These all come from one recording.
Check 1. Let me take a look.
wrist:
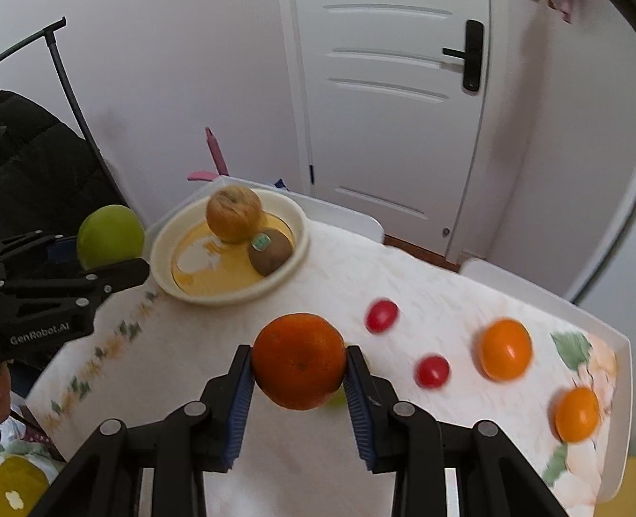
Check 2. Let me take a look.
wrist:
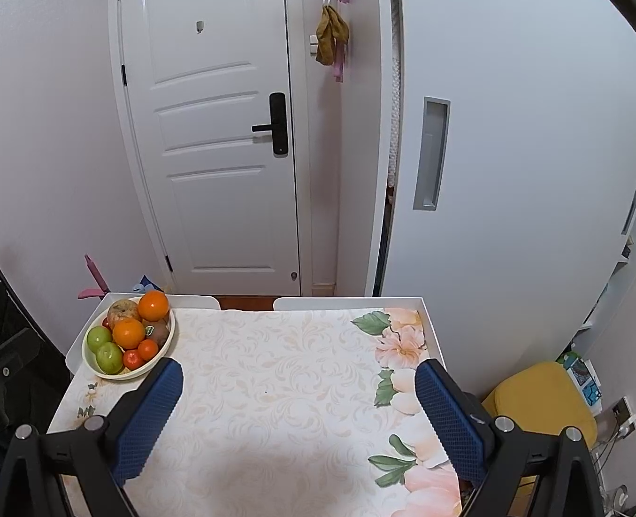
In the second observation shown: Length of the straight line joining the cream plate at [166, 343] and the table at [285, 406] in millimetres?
approximately 218 mm
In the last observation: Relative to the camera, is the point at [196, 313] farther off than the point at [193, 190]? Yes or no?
no
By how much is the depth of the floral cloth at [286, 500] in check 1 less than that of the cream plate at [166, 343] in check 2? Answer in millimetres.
245 mm
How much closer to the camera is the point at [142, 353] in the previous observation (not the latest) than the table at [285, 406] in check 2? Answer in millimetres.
106 mm
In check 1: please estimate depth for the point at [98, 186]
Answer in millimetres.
approximately 497 mm
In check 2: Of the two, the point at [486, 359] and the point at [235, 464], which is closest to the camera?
the point at [235, 464]
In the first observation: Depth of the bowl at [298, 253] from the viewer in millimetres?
approximately 306 mm
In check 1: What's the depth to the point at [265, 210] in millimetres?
approximately 400 mm
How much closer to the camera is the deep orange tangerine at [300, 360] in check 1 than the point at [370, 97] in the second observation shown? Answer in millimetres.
352 mm
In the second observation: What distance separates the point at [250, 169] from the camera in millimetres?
approximately 1229 mm
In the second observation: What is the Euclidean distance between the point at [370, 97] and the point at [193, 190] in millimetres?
approximately 1075 mm
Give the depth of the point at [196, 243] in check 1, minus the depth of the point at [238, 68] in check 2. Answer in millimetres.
-598 mm
